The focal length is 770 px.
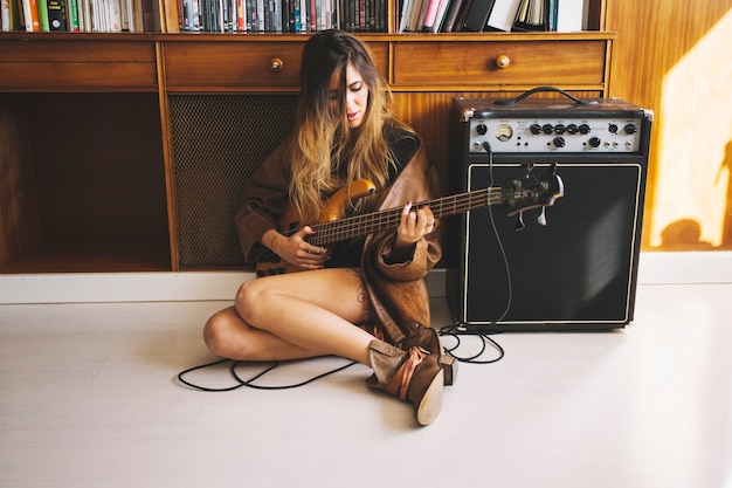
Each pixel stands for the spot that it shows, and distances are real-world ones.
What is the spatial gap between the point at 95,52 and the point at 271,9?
51 centimetres

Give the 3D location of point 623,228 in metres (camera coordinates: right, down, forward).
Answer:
(0.68, -0.04, 2.04)

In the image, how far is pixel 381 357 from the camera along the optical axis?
1.78 meters

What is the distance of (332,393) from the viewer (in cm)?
179

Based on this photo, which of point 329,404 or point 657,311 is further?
point 657,311

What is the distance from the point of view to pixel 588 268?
2.06 metres

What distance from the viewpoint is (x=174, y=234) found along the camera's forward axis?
92.1 inches

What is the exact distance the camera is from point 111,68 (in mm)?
2180

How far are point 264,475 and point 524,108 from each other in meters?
1.12

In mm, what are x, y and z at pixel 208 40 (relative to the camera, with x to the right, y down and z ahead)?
(-438, -567, 2154)

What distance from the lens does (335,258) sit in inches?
80.3

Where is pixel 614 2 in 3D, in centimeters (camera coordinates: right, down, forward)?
(72, -70, 225)

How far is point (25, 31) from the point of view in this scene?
86.2 inches

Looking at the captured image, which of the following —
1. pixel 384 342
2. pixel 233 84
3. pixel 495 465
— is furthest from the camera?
pixel 233 84

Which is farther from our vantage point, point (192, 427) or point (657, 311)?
point (657, 311)

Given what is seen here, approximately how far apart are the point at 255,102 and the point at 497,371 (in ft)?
3.39

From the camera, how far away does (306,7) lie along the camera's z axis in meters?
2.22

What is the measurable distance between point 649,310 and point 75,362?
5.29 ft

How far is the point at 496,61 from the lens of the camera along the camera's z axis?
2170 millimetres

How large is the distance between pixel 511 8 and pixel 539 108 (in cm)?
38

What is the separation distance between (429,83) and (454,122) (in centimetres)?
14

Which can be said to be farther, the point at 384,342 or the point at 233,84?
the point at 233,84

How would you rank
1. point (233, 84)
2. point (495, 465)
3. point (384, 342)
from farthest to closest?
point (233, 84) > point (384, 342) > point (495, 465)
